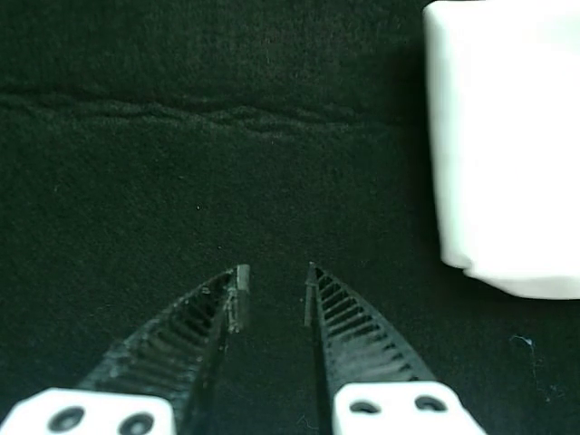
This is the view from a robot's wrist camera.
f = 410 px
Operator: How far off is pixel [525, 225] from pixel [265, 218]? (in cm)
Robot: approximately 12.7 cm
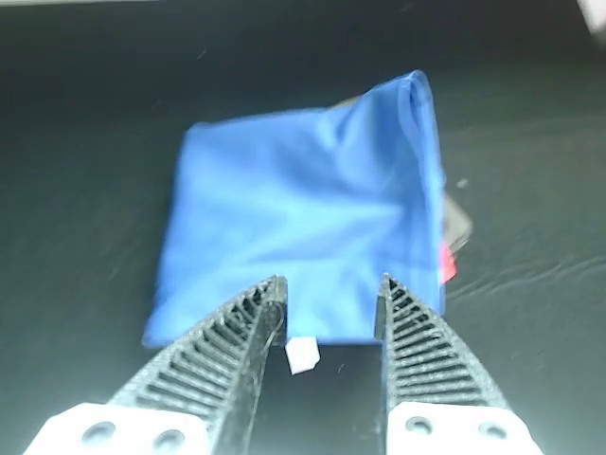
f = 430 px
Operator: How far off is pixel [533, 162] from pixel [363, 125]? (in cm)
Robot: approximately 21.8 cm
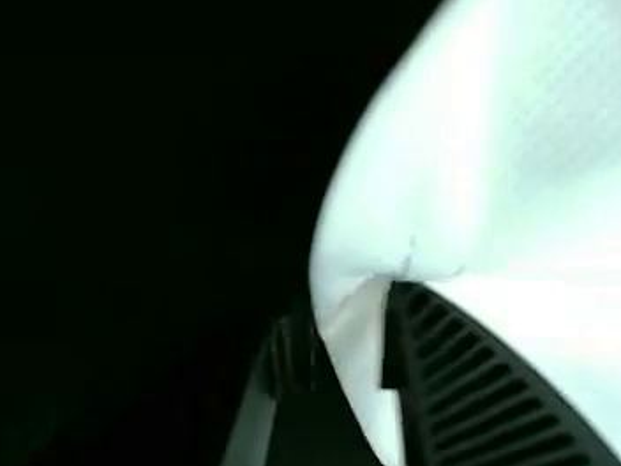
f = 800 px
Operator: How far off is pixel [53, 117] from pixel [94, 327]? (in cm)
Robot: approximately 5.2 cm
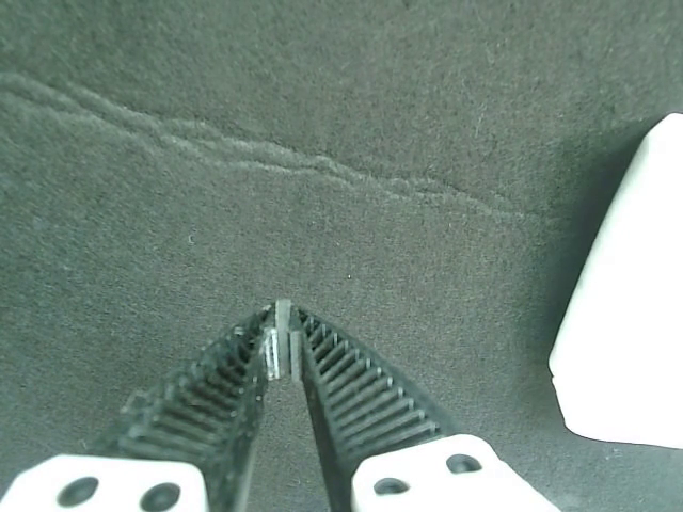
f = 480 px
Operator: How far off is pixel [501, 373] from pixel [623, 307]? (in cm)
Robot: approximately 6.2 cm
